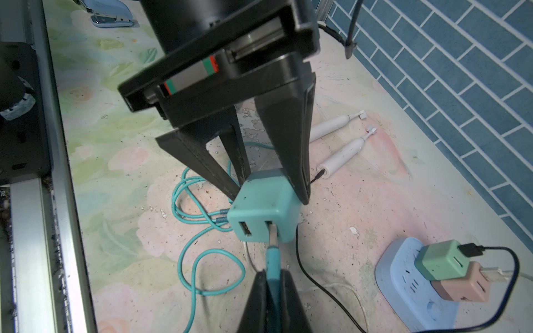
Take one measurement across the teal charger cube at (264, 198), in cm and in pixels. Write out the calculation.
Real span ≈ 4.7 cm
Edges: (264, 170), (264, 242)
Span in pixels = 242 - 170 = 72 px
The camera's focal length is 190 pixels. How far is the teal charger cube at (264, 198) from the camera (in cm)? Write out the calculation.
Distance from the camera = focal length × real span / span in pixels = 190 × 4.7 / 72 = 12.4 cm
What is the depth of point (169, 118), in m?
0.097
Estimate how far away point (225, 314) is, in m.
0.191
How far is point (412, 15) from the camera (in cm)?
48.7
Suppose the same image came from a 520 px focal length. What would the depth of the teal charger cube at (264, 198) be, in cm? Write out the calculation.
Distance from the camera = focal length × real span / span in pixels = 520 × 4.7 / 72 = 33.9 cm
